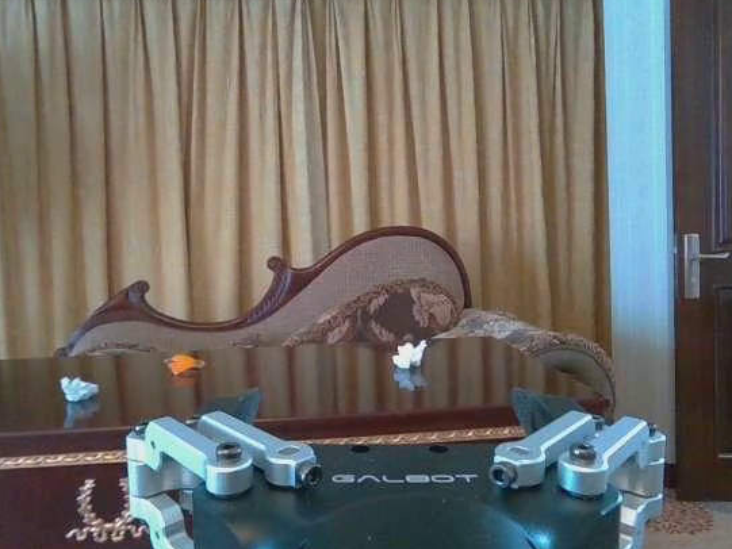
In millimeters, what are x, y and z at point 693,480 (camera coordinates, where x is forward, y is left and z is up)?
(1984, -1232, -778)

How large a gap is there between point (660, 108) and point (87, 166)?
8.521ft

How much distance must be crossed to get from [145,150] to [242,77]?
61.5 centimetres

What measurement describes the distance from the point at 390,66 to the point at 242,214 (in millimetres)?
1088

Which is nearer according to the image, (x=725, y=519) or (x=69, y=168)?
(x=725, y=519)

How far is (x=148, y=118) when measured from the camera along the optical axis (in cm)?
264.0

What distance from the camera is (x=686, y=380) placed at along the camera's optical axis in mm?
1973

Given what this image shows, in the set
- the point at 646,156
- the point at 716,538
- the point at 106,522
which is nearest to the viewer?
the point at 106,522

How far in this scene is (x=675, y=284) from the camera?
197.1cm

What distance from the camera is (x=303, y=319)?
7.014ft

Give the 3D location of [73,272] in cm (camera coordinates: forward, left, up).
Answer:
(263.2, 146.9, 1.0)

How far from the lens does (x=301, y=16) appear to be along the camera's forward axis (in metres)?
2.672

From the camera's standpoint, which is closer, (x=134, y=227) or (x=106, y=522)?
(x=106, y=522)

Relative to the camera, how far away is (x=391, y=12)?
2.762 m

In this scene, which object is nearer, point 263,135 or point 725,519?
point 725,519

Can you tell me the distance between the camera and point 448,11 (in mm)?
2784

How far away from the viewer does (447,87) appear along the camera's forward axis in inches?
110.20

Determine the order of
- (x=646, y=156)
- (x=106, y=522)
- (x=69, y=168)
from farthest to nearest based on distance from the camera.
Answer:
(x=69, y=168)
(x=646, y=156)
(x=106, y=522)

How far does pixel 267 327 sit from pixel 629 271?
157.8cm

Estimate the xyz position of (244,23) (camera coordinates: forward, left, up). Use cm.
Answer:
(266.4, 61.6, 127.1)

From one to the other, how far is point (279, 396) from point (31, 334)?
249.0 centimetres

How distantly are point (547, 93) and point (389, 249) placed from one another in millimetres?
1400

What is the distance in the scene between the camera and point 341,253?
7.305 feet
